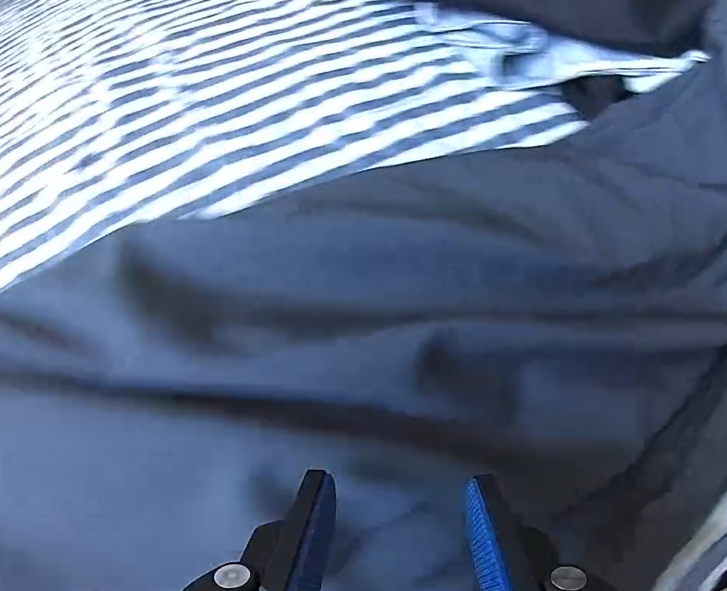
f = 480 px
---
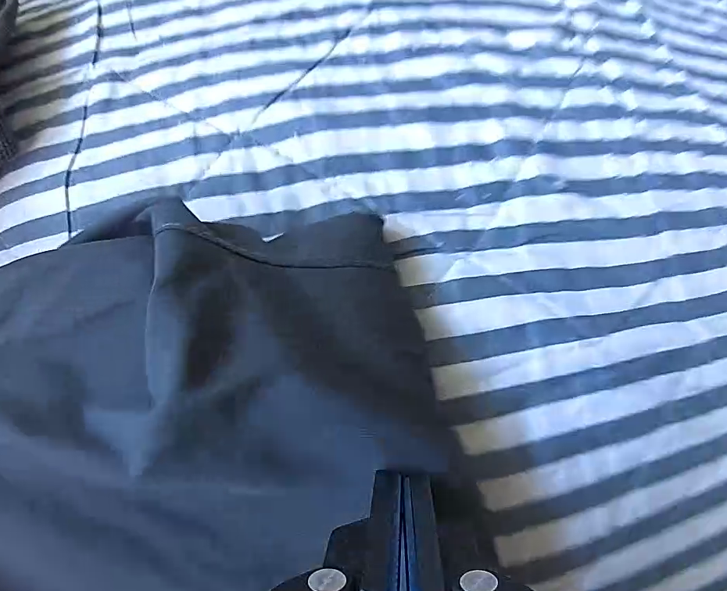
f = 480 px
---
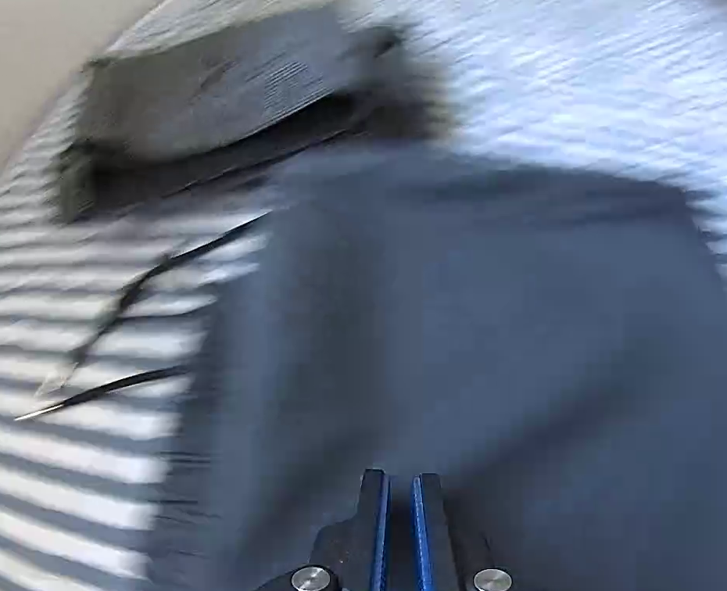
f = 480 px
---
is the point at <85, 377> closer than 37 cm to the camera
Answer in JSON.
{"value": true}
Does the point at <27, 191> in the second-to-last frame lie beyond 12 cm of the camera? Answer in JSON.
{"value": true}
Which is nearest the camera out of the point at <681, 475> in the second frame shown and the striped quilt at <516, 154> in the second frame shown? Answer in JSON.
{"value": "point at <681, 475> in the second frame shown"}
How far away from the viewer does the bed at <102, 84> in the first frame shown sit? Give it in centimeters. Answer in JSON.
{"value_cm": 31.0}
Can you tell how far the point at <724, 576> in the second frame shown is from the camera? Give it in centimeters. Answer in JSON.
{"value_cm": 20.9}
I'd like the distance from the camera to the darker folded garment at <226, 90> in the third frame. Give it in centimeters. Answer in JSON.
{"value_cm": 33.9}
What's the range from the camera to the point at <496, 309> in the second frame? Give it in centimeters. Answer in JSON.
{"value_cm": 25.7}
